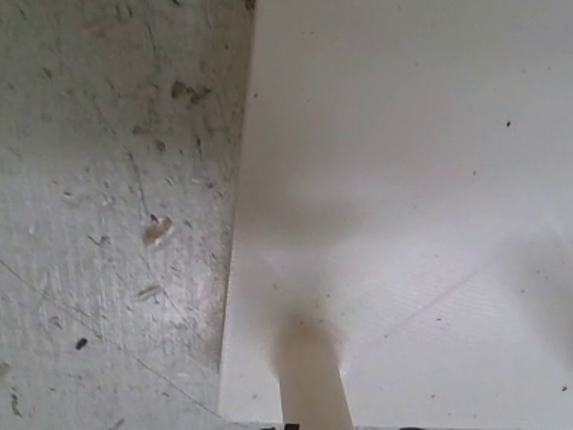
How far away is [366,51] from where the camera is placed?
0.126m

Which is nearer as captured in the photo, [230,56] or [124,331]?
[230,56]

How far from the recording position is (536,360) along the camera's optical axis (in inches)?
6.05

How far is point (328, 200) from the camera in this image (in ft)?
0.446

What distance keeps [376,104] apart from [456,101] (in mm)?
18

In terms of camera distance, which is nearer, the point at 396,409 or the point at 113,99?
the point at 113,99

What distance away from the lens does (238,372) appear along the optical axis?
0.496 ft

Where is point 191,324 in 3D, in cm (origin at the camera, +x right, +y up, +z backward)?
(-2.4, -2.8, -14.9)

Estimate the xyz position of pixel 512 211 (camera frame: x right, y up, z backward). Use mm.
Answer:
(55, 1, -139)

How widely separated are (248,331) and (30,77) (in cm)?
7.4

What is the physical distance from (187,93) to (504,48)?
6.9 centimetres

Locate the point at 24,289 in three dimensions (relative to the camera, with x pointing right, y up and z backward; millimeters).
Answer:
(-61, -18, -143)

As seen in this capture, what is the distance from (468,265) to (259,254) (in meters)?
0.052

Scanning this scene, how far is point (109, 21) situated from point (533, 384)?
139 millimetres

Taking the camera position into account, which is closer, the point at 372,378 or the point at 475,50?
the point at 475,50

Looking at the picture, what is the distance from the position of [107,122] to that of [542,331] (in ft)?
0.393

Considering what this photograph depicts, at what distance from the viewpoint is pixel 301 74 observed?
0.126 m

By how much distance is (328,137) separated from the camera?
131 millimetres

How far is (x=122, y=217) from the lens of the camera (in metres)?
0.138

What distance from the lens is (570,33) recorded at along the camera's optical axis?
12.6 cm

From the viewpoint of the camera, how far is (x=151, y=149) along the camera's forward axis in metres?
0.133
